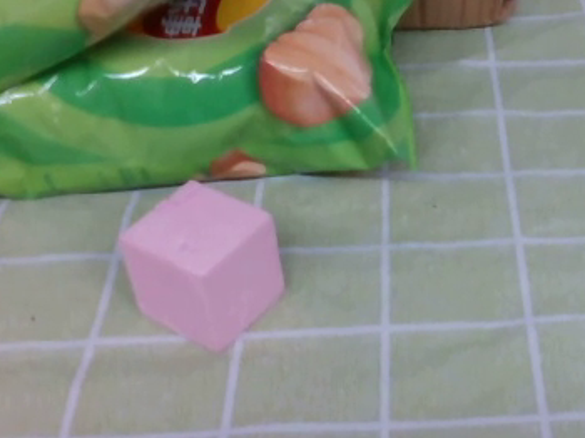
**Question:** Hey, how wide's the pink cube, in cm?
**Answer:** About 5.3 cm across.

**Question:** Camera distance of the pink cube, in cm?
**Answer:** Around 30.8 cm.

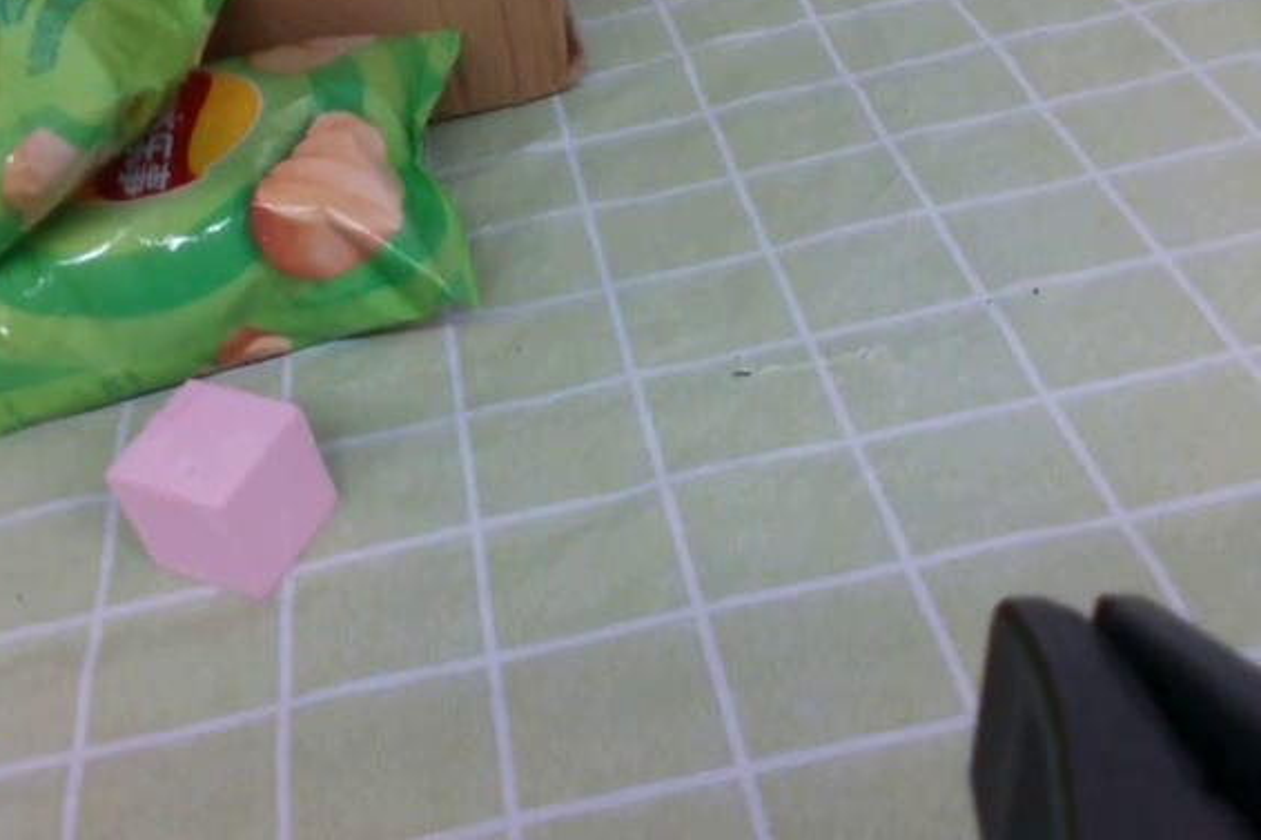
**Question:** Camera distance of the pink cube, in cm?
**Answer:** Around 31.2 cm.

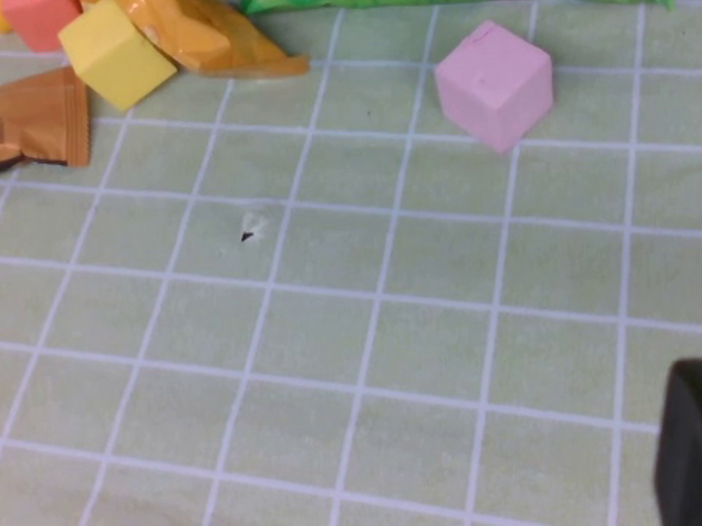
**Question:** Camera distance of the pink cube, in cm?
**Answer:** Around 37.9 cm.

